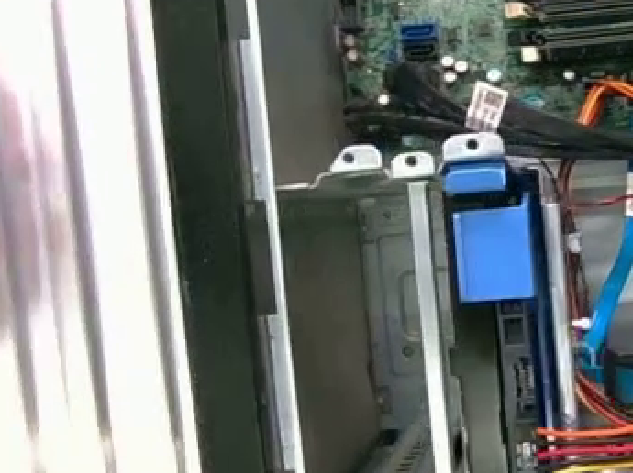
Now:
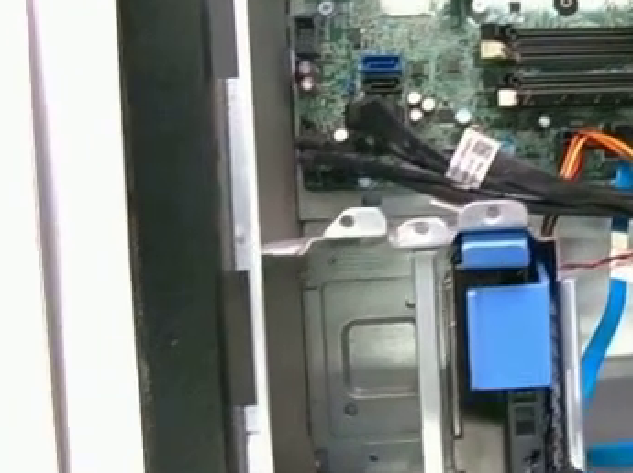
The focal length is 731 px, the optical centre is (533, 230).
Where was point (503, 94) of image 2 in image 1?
[526, 50]
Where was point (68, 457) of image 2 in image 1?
[175, 394]
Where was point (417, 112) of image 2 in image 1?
[451, 74]
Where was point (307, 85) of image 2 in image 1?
[352, 56]
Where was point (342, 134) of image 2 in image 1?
[384, 99]
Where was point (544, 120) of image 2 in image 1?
[568, 74]
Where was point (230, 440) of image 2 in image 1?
[255, 343]
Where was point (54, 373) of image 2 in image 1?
[159, 321]
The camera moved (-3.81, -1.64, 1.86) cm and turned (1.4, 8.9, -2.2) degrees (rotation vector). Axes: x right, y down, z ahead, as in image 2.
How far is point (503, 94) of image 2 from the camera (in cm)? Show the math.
In image 1: (526, 50)
Lens distortion: small
With the camera's turn undone = (526, 50) rotated by (-1.4, -8.9, 2.2) degrees = (418, 64)
Parallax in x = 418 - 503 = -85 px
Pixels from centre = 418 - 533 = -115 px
Depth = (focal length * move right - pixels from centre * move ahead) / parallax = (731 * (-3.81) - (-115) * 1.86) / (-85) = (-2785.11 - (-213.9)) / (-85) = -2571.21 / (-85) = 30.2 cm
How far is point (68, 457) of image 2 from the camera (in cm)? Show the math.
In image 1: (175, 394)
Lens distortion: too large to triangulate
Estimated depth ≈ 32.8 cm
